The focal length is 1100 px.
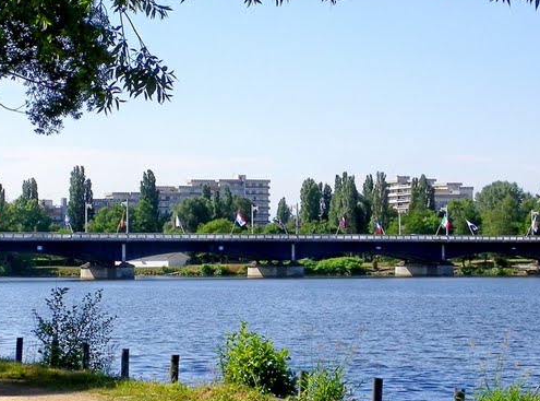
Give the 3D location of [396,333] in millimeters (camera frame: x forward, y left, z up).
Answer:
(41558, -4677, -4937)

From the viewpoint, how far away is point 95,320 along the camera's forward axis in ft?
82.5

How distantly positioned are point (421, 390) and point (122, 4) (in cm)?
1330

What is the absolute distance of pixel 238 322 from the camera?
5071 cm

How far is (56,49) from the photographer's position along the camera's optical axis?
16894 millimetres

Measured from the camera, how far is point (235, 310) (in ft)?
204

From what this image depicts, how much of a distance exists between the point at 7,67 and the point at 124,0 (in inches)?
312

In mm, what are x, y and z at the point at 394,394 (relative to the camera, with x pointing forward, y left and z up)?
(23382, -2582, -4050)

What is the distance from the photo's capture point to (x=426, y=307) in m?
62.1

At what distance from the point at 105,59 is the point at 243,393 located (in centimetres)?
585

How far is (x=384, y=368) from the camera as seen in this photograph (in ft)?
93.6

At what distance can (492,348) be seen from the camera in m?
35.2

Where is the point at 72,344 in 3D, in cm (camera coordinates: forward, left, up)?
(2336, 420, -307)

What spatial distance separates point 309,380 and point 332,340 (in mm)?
21064

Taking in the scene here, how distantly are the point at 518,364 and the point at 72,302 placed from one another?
44.9m

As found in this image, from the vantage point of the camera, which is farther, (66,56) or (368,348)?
(368,348)

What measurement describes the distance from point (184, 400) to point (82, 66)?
16.9ft

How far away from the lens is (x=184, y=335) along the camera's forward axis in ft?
136

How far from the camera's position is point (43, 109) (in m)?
21.5
